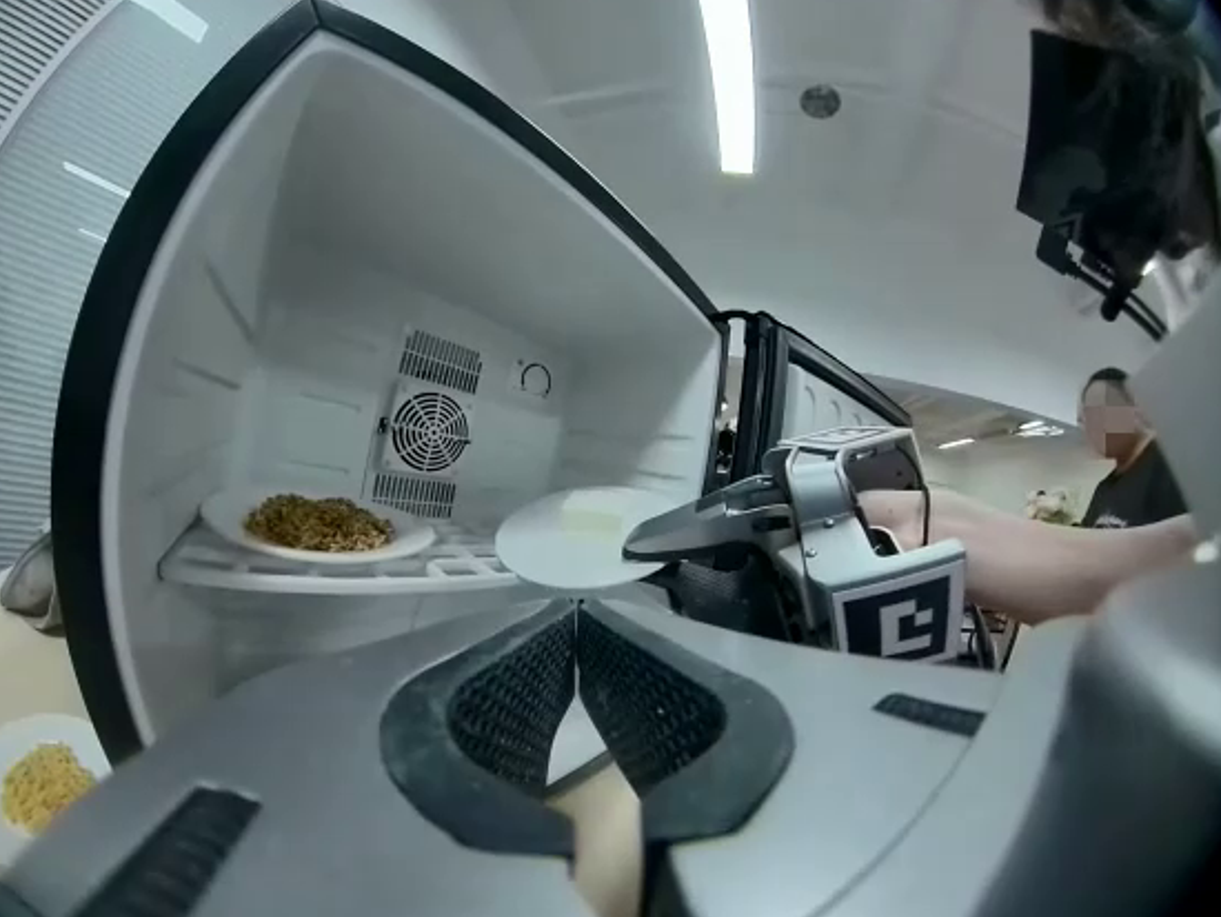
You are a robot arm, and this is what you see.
Determine whether the fan grille seen at (429, 422) is wider than 200 mm. Answer in JSON. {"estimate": false}
How do the fan grille seen at (429, 422) and the white plate seen at (416, 536) compare, which is closer to the camera? Answer in JSON. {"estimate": "white plate"}
From the camera, how far is the fridge seen at (360, 285)? Report lengths in millimetres. Answer in JSON. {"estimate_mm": 266}
Estimate how far the fridge seen at (360, 285) lies from the white plate seen at (416, 536) in the physical scene. Report lengths in millimetres. Answer in JSON. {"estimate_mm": 233}
